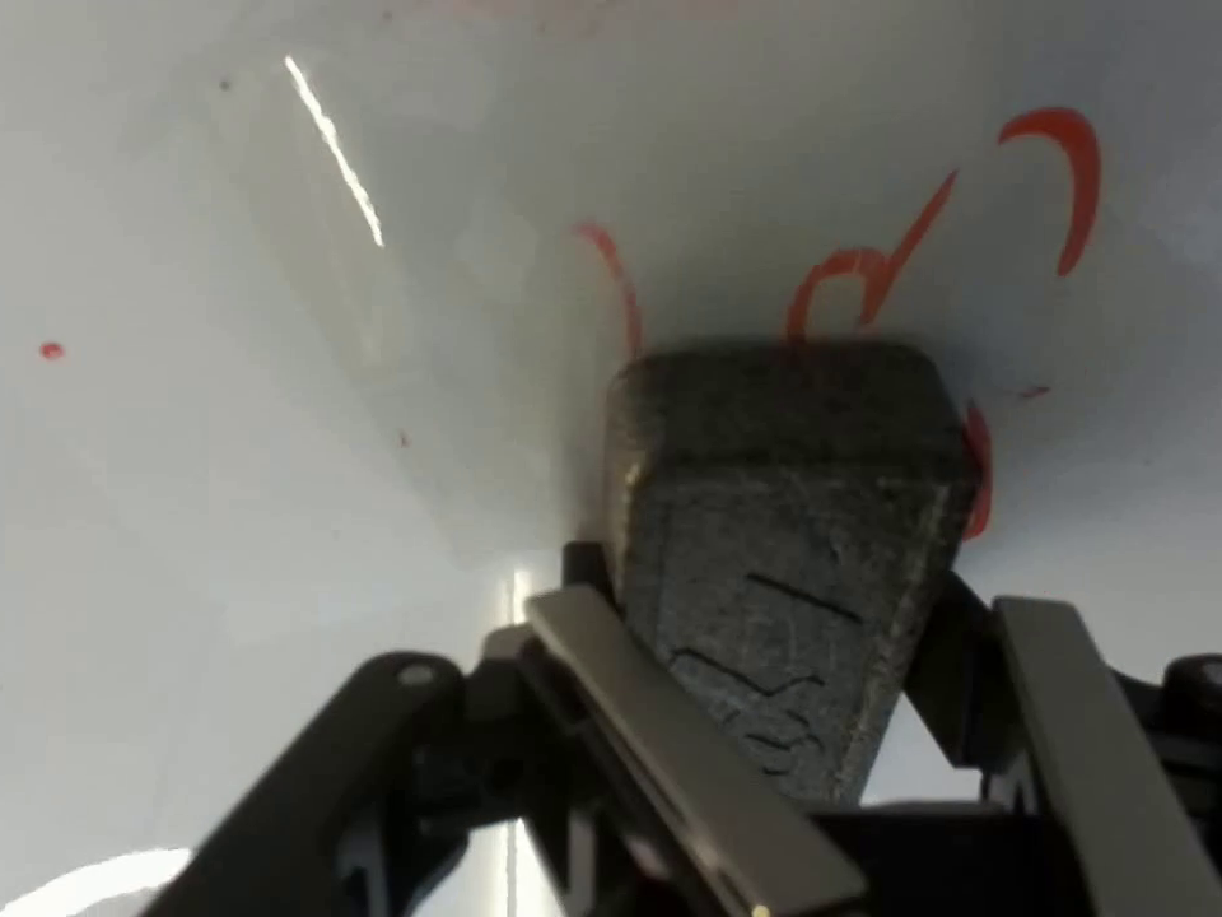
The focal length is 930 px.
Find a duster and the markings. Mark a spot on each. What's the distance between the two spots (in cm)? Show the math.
Duster: at (792, 535), depth ≈ 13.1 cm
Markings: at (1078, 180), depth ≈ 13.4 cm
Offset across the image ≈ 6.6 cm
Depth offset = 13.4 - 13.1 = 0.3 cm
Total distance = √(offset across the image² + depth offset²) = √(6.6² + 0.3²) = 6.6 cm
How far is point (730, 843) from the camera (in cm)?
7.7
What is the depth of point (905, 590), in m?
0.135
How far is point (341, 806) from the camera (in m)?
0.088
